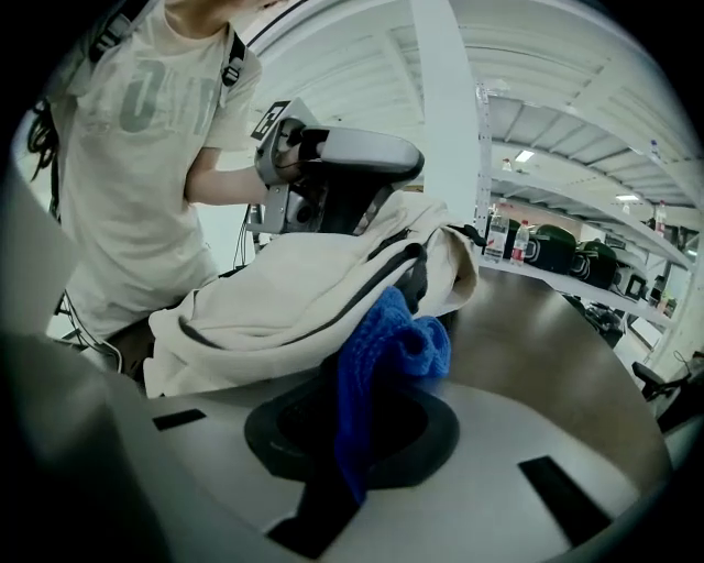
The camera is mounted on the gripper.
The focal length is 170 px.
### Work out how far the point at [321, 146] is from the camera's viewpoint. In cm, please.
It's 11.4 centimeters away.

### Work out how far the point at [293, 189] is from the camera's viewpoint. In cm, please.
It's 14.0 centimeters away.

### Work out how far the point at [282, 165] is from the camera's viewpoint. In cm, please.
It's 12.6 centimeters away.

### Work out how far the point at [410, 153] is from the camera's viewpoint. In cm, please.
It's 9.5 centimeters away.

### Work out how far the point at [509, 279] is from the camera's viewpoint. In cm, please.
It's 37.2 centimeters away.

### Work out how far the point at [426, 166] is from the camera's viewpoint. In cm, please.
It's 56.7 centimeters away.

